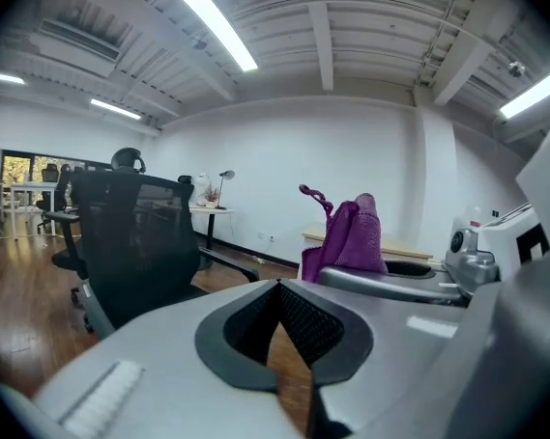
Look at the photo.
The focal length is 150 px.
Input: How far does the camera sit from the cloth near [347, 239] in m?
Output: 0.11 m.
Input: depth of the surface at [223, 90]
(in m)
Output: 1.82 m.
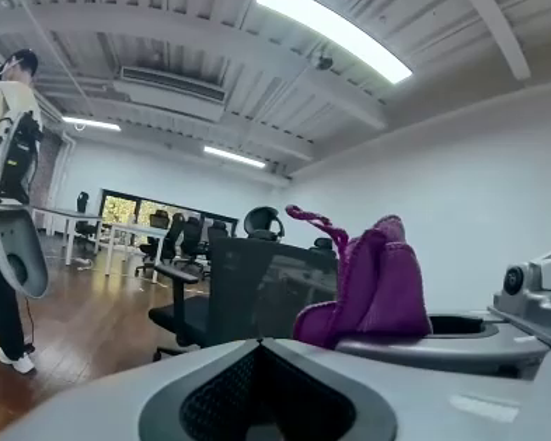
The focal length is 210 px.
Input: How far does the camera sit from the purple cloth near [373, 287] in m?
Output: 0.10 m.
Input: depth of the surface at [355, 333]
(in m)
Output: 0.09 m.
